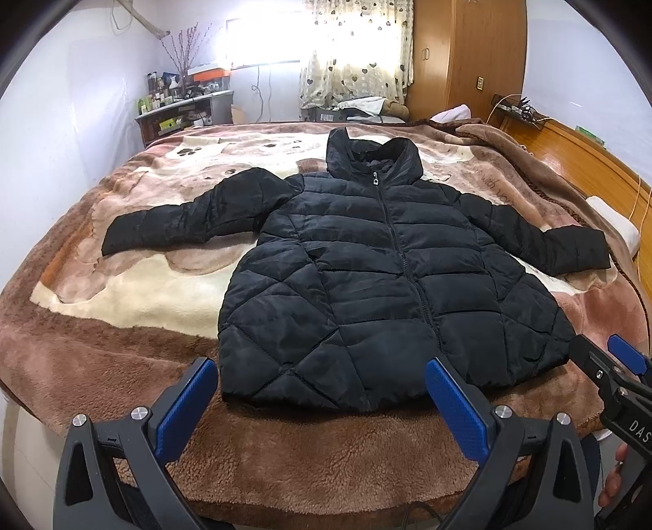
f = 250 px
[request] Quick check: how far is the spot at pixel (306,166) from the blanket at (135,294)?
[reply] 55.6 centimeters
[request] Need the camera-distance difference: the spot at pixel (243,177) minus the spot at pixel (165,268).
[reply] 9.0 centimeters
[request] Estimate the camera's range to the spot at pixel (306,166).
[reply] 66.9 centimeters
[request] What's the distance from my viewpoint to the blanket at (135,294)?
[reply] 34.0 centimeters
[request] What's the camera depth reading for the black puffer jacket at (379,281)?
[reply] 33.2 centimeters
[request] From the camera, how far is the spot at pixel (397,489)?
[reply] 17.5 centimeters
[request] Need depth of the spot at pixel (434,122) from the camera.
[reply] 106.8 centimeters
